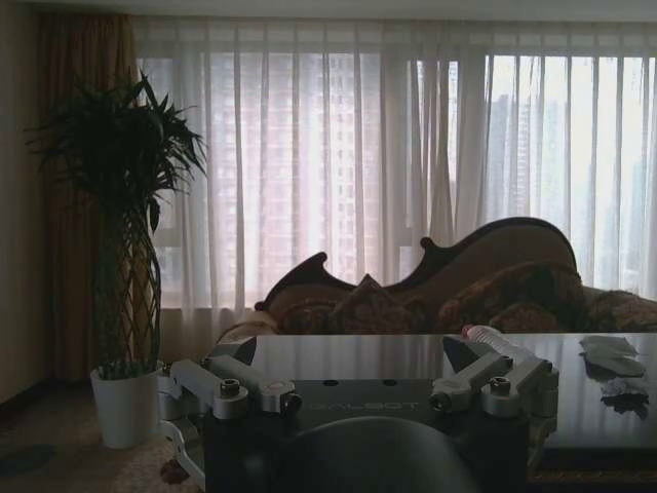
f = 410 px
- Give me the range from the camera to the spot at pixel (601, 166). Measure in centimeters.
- Around 269.4 cm.
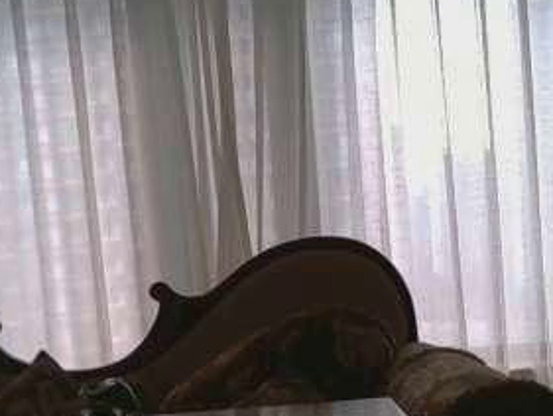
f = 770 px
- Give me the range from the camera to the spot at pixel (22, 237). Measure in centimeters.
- Around 300.7 cm.
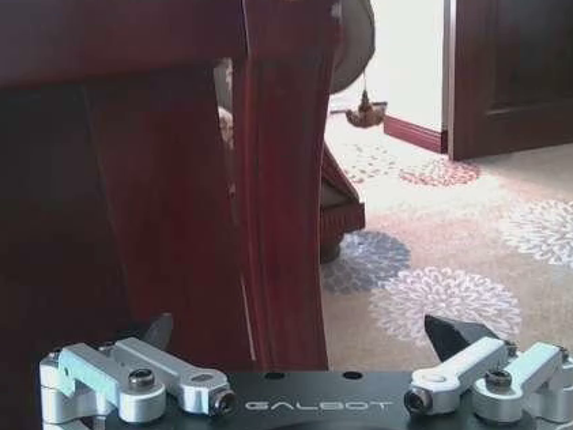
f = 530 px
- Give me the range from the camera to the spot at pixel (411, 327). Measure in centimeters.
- Around 113.5 cm.
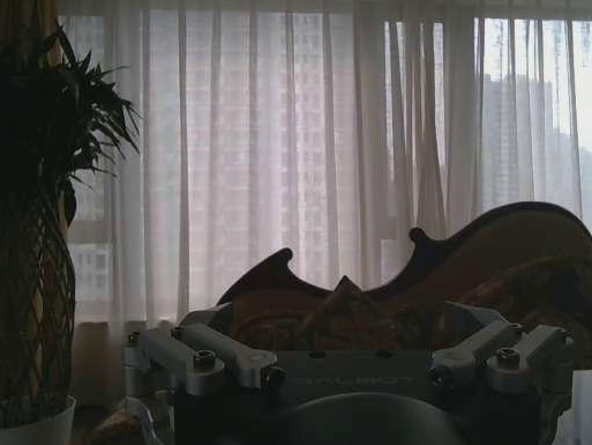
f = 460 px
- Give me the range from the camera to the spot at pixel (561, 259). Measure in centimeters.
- Around 164.4 cm.
